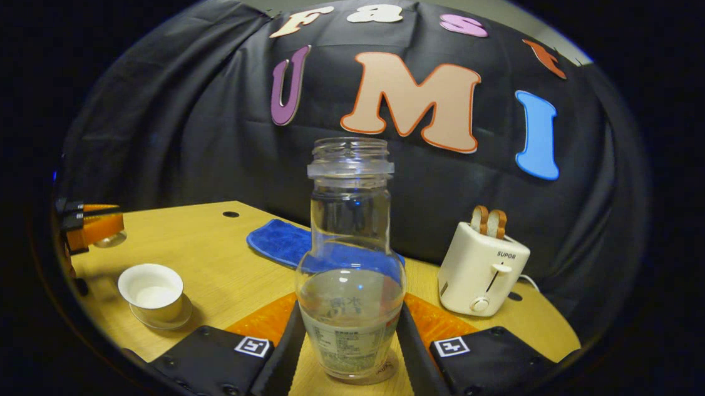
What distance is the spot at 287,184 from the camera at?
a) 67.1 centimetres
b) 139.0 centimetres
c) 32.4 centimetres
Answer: a)
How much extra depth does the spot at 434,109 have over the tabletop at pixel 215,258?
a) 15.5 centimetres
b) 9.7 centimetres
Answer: a)
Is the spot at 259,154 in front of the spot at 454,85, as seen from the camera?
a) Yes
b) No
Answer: b)
